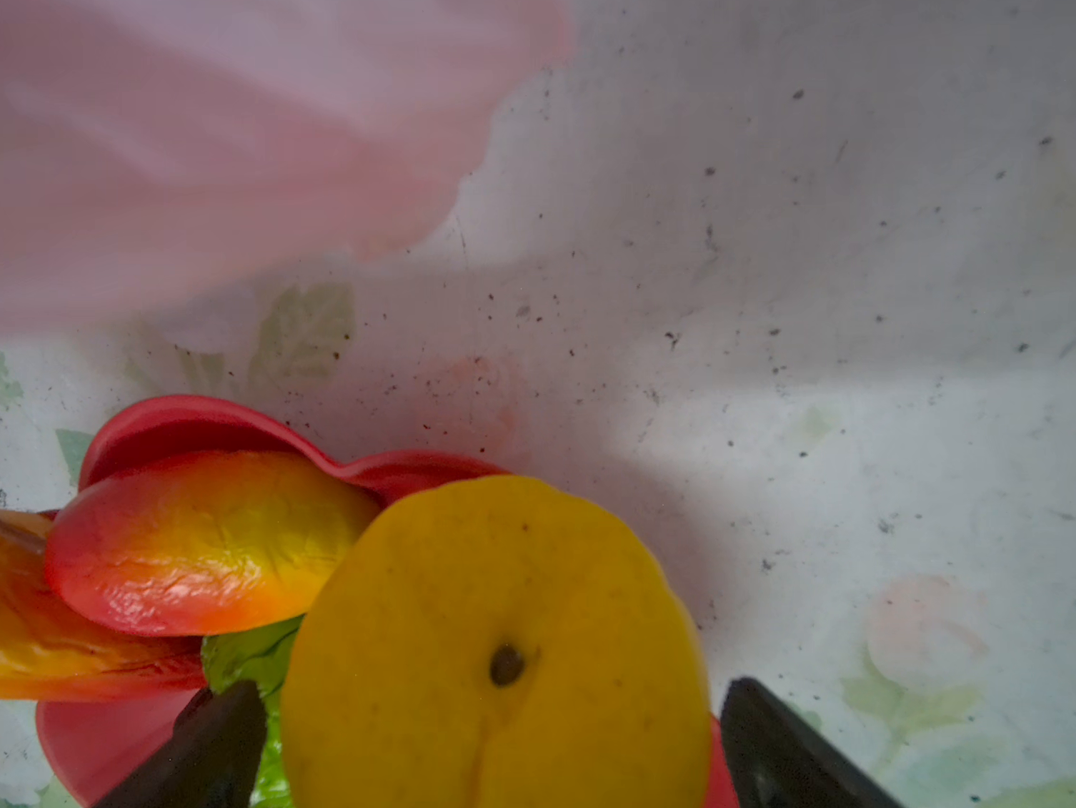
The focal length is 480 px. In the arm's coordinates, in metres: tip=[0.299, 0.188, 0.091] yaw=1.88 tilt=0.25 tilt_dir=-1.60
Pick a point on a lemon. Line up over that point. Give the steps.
Lemon: at (489, 609)
Spot straight below the gripper: (541, 499)
Gap right in the picture ≈ 0.002 m
Gap up in the picture ≈ 0.030 m (as if seen from straight overhead; perspective puts the point's pixel below the landing spot)
Picture right, in the arm's axes = (cos(yaw), sin(yaw)) = (cos(1.88), sin(1.88)) = (-0.304, 0.953)
Picture up, in the arm's axes = (-sin(yaw), cos(yaw)) = (-0.953, -0.304)
Move = gap right × picture right + gap up × picture up = 0.002 × (-0.304, 0.953) + 0.030 × (-0.953, -0.304) = (-0.029, -0.007) m
Target = tip + move = (0.299, 0.188) + (-0.029, -0.007) = (0.270, 0.181) m
Length of the move = √((-0.029)² + (-0.007)²) = 0.030 m
Lined up already (within 0.02 m)? 0.030 ≥ 0.02, so no
